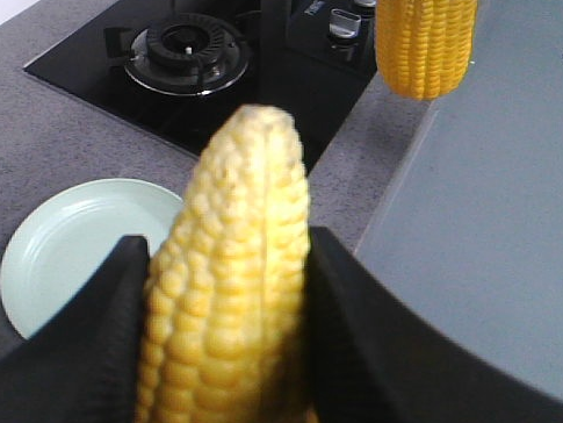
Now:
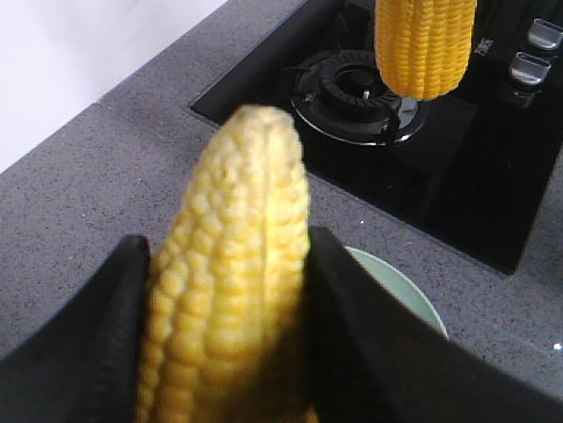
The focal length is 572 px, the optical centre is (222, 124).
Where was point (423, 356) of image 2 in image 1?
on the gripper
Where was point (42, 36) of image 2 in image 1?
out of view
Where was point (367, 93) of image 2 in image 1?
[189, 49]
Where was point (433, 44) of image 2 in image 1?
moved
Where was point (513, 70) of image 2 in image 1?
[331, 25]
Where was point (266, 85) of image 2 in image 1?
[103, 47]
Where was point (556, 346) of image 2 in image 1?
hidden
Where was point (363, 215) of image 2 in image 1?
[170, 156]
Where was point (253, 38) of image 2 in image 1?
[100, 6]
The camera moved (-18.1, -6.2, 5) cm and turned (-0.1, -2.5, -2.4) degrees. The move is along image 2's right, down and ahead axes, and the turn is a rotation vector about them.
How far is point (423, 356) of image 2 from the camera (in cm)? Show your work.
In image 1: it moves with the camera, so can't triangulate
Estimated depth: about 7.4 cm
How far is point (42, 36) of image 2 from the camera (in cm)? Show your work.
In image 1: out of view, so can't triangulate
Estimated depth: about 60.3 cm
